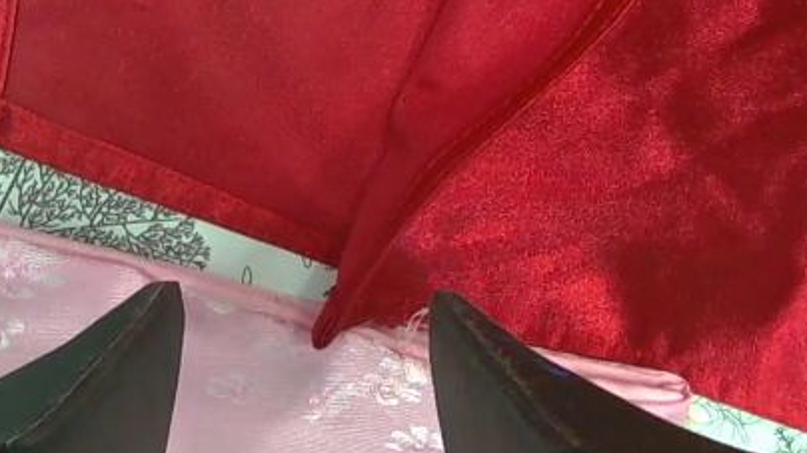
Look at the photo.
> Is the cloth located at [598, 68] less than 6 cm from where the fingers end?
no
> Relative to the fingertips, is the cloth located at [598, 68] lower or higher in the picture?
higher
